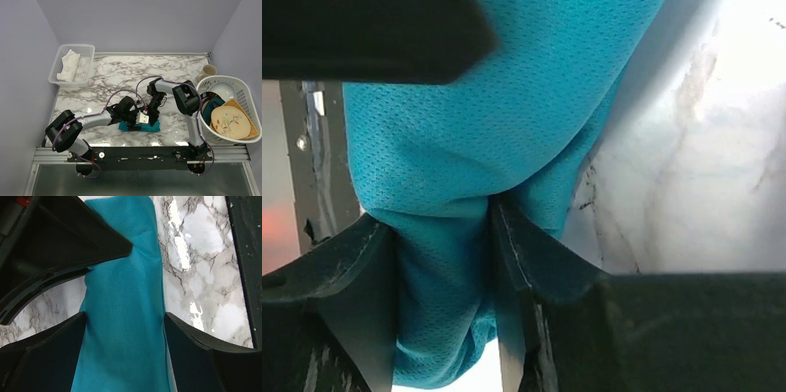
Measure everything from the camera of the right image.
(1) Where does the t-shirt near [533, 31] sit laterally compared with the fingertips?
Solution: Right by 19mm
